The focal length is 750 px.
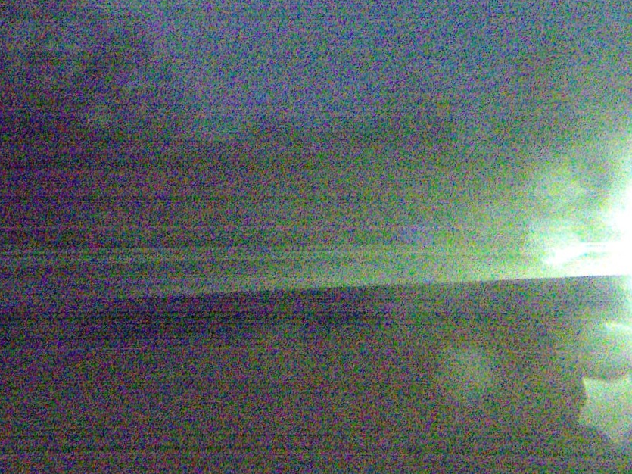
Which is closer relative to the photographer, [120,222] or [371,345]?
[371,345]

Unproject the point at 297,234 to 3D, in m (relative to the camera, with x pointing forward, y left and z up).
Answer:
(34.28, 0.92, 0.13)

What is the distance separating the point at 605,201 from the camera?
48938 mm

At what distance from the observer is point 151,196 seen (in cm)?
2984

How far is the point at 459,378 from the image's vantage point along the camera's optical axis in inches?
172

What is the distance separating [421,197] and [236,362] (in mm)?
35977

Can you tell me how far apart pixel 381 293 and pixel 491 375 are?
2.28 meters

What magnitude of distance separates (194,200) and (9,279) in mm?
11257

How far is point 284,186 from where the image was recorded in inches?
1326

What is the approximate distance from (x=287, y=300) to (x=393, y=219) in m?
32.1

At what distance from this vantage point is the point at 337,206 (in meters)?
35.7

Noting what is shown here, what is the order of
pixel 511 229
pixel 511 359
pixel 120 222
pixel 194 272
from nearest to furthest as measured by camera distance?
pixel 511 359
pixel 194 272
pixel 120 222
pixel 511 229

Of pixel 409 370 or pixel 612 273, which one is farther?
pixel 612 273

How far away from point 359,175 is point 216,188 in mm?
8104

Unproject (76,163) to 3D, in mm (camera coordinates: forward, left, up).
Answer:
(27274, 9035, 2671)

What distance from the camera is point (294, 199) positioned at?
112 feet

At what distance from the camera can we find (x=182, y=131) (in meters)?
30.5

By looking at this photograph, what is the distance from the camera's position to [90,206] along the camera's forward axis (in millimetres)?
28125

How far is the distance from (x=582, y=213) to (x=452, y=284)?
42.6m

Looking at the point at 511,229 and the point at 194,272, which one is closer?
the point at 194,272

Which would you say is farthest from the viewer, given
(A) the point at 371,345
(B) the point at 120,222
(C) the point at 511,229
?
(C) the point at 511,229

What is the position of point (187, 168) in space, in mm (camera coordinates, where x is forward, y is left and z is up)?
(30722, 5405, 2757)

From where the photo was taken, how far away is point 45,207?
88.4ft
